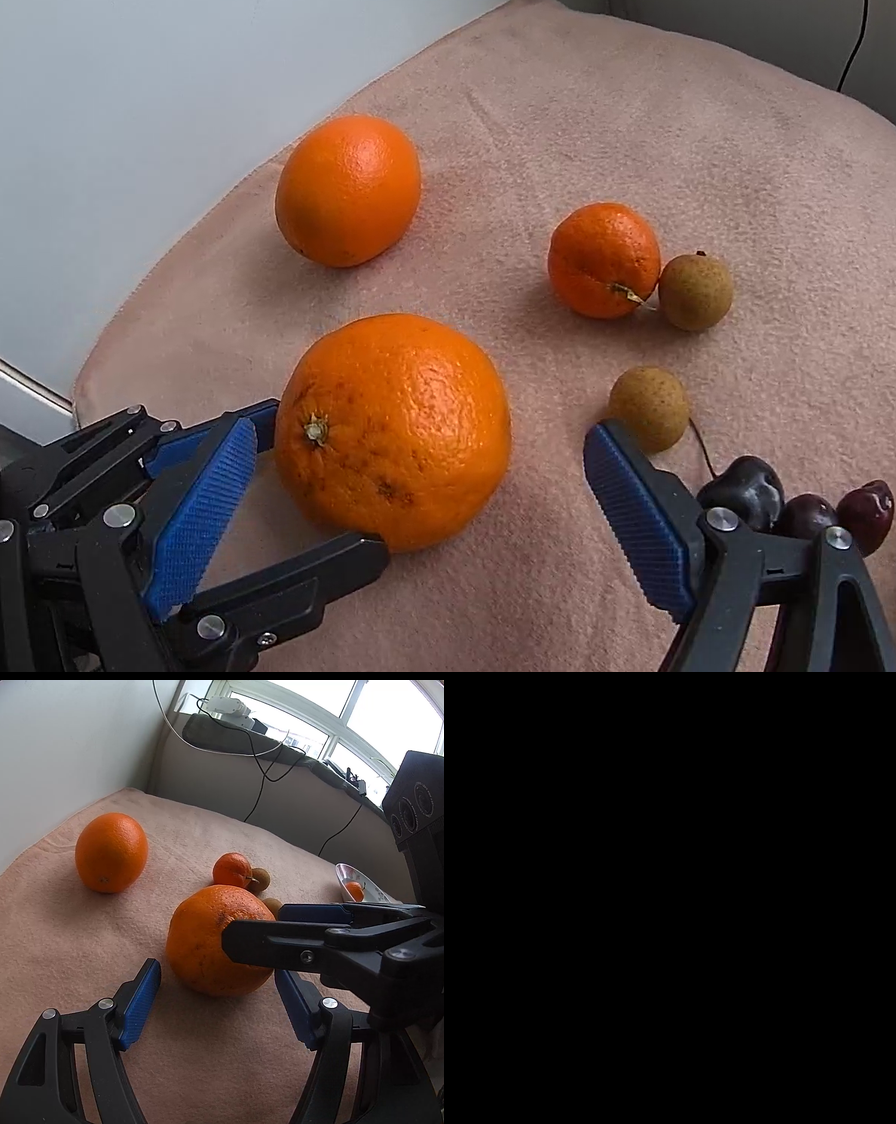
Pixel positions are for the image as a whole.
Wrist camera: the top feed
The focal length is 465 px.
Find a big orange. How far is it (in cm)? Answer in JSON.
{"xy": [392, 429], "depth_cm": 10.9}
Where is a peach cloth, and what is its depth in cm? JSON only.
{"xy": [676, 121], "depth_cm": 19.8}
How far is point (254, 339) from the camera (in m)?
0.212
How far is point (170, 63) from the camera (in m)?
0.207
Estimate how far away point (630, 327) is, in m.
0.155
